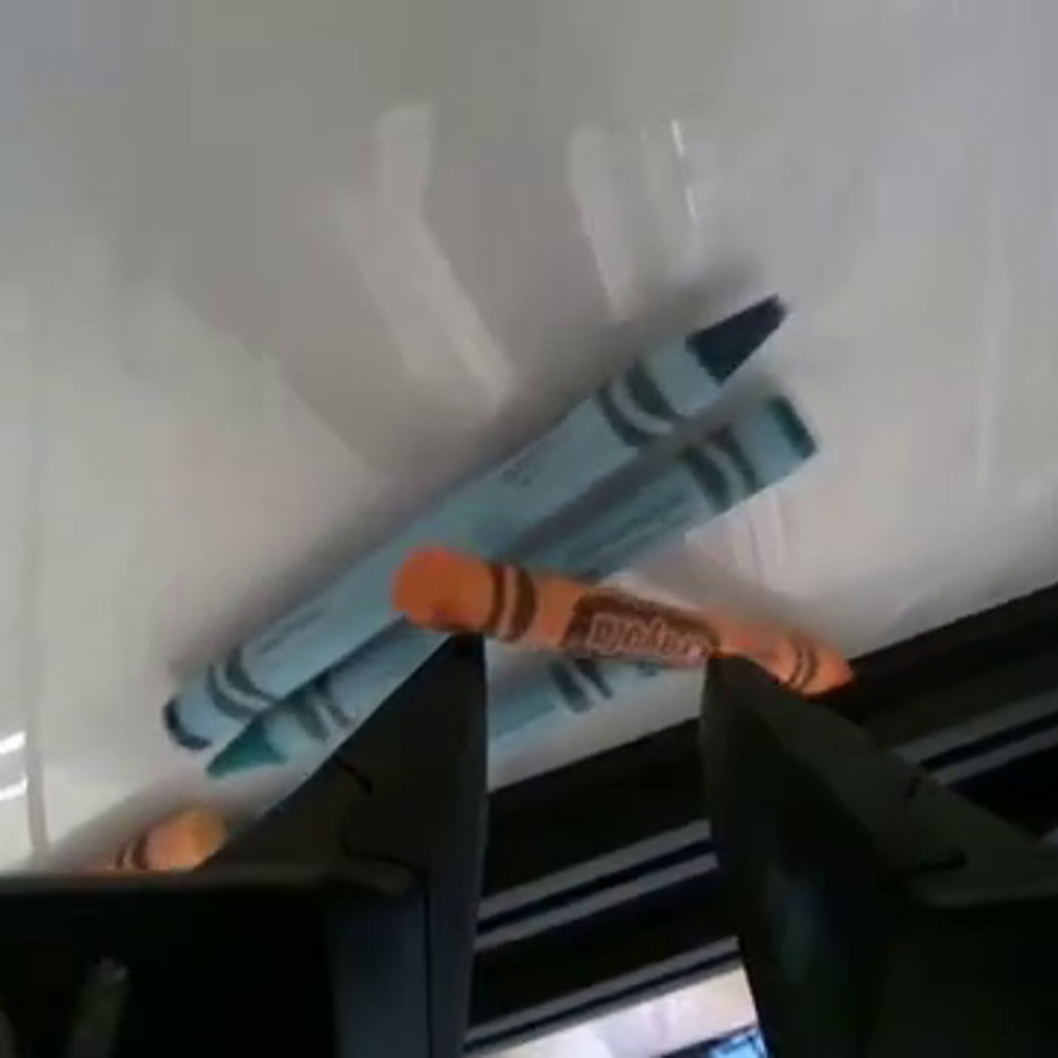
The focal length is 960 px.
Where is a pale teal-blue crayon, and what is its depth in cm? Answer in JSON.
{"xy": [501, 504], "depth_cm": 11.3}
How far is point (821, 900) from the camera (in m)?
0.074
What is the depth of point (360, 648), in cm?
12.3
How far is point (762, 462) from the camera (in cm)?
11.6
